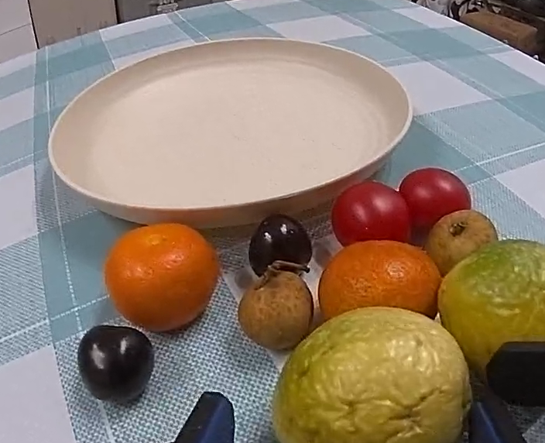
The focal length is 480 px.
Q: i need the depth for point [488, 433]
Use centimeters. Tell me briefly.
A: Roughly 9.0 cm from the viewpoint.
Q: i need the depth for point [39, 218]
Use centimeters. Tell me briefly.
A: Roughly 23.0 cm from the viewpoint.
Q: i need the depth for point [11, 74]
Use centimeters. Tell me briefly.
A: Roughly 41.4 cm from the viewpoint.
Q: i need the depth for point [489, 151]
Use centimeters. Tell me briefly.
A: Roughly 25.5 cm from the viewpoint.
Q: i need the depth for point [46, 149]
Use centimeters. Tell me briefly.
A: Roughly 28.6 cm from the viewpoint.
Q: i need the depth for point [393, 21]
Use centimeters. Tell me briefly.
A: Roughly 45.4 cm from the viewpoint.
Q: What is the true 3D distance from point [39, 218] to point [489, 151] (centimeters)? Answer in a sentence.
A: My estimate is 25.2 cm.
